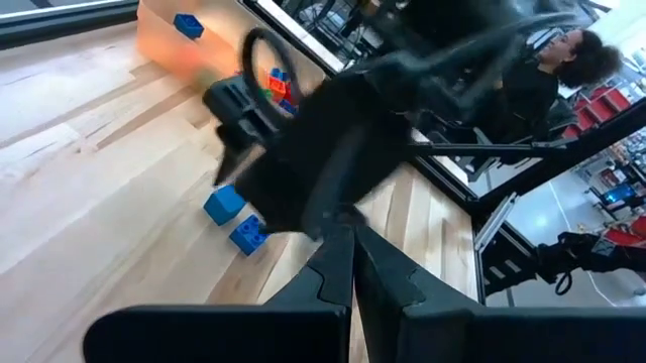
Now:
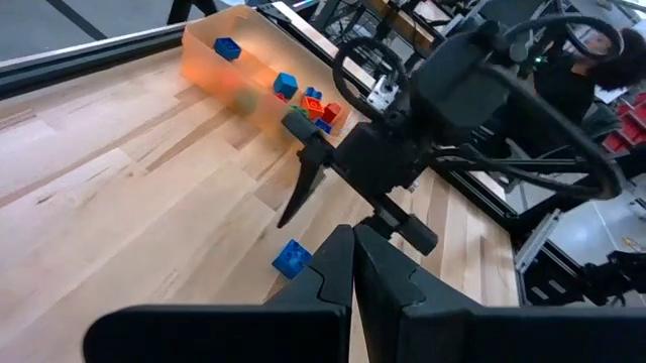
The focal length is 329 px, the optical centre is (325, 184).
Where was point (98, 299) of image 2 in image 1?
[40, 278]
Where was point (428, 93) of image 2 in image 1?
moved
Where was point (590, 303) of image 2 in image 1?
[542, 280]
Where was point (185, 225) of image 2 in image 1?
[139, 203]
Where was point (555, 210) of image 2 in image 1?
[512, 193]
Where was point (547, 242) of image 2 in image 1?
[504, 224]
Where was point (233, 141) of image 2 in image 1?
[193, 120]
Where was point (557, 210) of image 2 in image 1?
[514, 193]
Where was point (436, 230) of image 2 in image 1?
[400, 213]
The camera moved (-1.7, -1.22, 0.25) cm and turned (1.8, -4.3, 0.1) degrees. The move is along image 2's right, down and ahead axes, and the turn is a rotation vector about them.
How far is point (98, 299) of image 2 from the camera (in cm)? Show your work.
In image 1: (40, 278)
Lens distortion: small
With the camera's turn undone = (40, 278) rotated by (-1.8, 4.3, -0.1) degrees = (79, 284)
Parallax in x = 79 - 98 = -19 px
Pixels from centre = 79 - 325 = -246 px
Depth = (focal length × move right - pixels from centre × move ahead) / parallax = (329 × (-1.7) - (-246) × 0.25) / (-19) = (-559.3 - (-61.5)) / (-19) = -497.8 / (-19) = 26.2 cm
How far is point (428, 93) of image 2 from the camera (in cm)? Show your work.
In image 1: it moved, so can't triangulate
Depth by eye ≈ 23.1 cm
